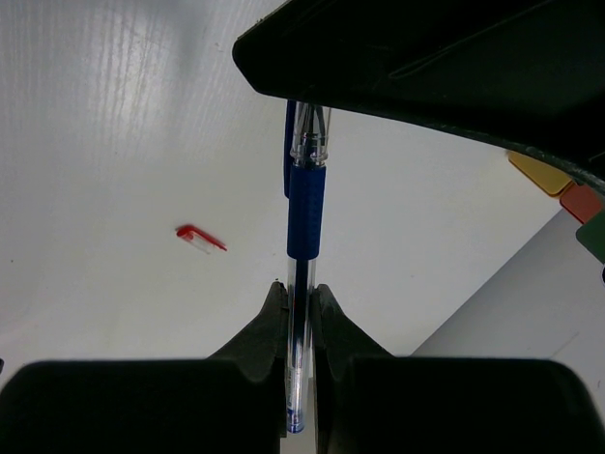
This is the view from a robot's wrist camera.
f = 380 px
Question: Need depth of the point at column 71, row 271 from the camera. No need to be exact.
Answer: Around 30 centimeters.

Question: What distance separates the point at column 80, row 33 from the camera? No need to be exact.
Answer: 19 centimeters, roughly.

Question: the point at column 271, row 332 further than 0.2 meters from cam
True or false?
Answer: false

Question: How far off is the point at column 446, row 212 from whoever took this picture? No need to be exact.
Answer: It's 45 centimeters away.

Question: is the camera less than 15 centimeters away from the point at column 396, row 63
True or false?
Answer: true

